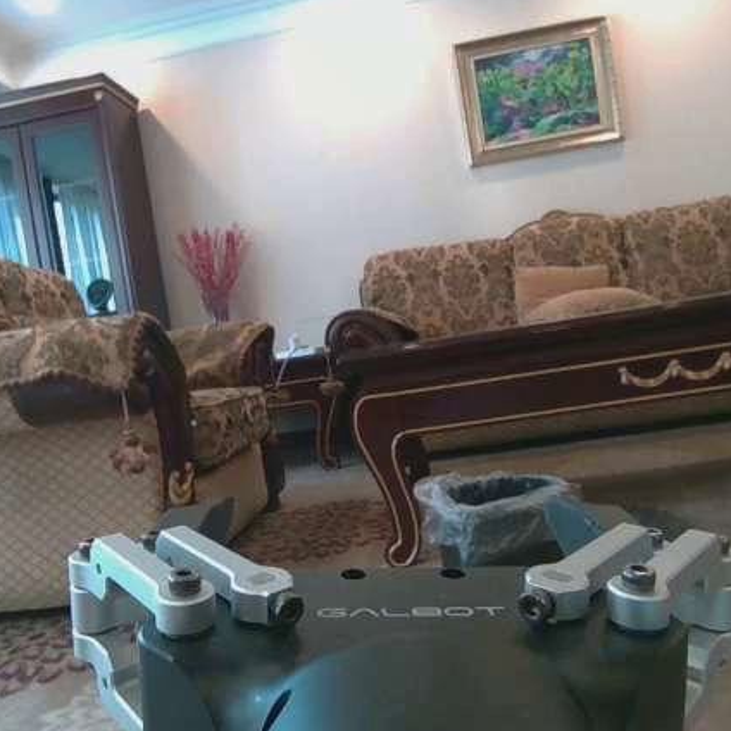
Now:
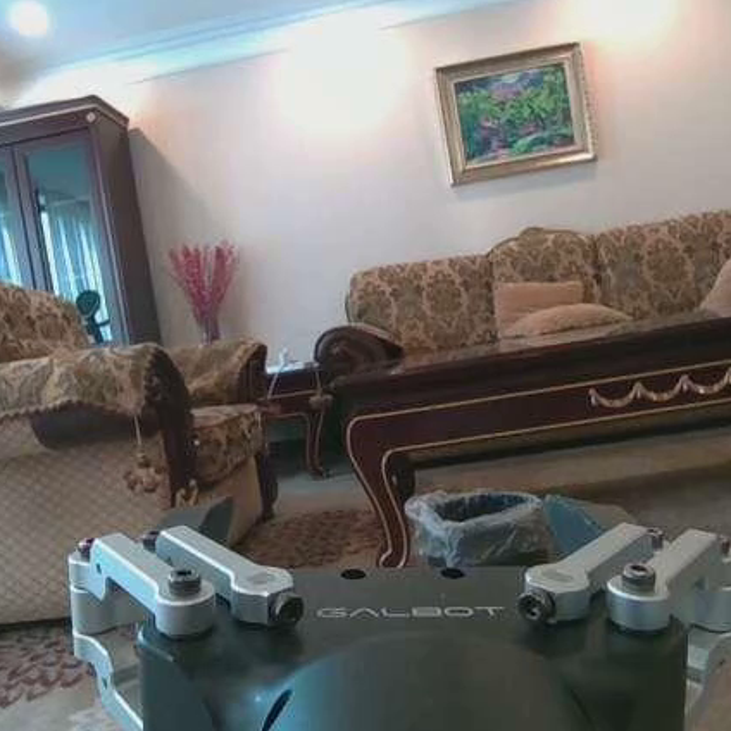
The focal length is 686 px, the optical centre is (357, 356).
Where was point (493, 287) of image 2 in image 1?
[514, 271]
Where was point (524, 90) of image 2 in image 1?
[547, 67]
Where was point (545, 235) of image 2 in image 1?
[569, 218]
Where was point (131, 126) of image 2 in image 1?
[141, 107]
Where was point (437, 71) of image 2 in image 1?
[455, 48]
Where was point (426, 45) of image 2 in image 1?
[444, 21]
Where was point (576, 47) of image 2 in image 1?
[603, 21]
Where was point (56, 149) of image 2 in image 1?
[63, 129]
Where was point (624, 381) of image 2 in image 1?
[659, 359]
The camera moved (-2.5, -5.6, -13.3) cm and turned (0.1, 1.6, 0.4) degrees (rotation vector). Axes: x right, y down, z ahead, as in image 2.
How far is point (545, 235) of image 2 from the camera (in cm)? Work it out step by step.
In image 1: (569, 218)
Lens distortion: small
Corrected for the turn = (569, 218) rotated by (-0.1, -1.6, -0.4) degrees = (547, 219)
Disparity in y = 219 - 235 = -16 px
Pixels from centre = 219 - 356 = -137 px
Depth = (focal length * move down - pixels from centre * move ahead) / disparity = (686 * (-5.6) - (-137) * (-13.3)) / (-16) = (-3841.6 - 1822.1) / (-16) = -5663.7 / (-16) = 354.0 cm
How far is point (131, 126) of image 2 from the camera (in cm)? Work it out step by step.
In image 1: (141, 107)
Lens distortion: small
Corrected for the turn = (141, 107) rotated by (-0.1, -1.6, -0.4) degrees = (118, 108)
Disparity in y = 108 - 126 = -18 px
Pixels from centre = 108 - 356 = -248 px
Depth = (focal length * move down - pixels from centre * move ahead) / disparity = (686 * (-5.6) - (-248) * (-13.3)) / (-18) = (-3841.6 - 3298.4) / (-18) = -7140 / (-18) = 396.7 cm
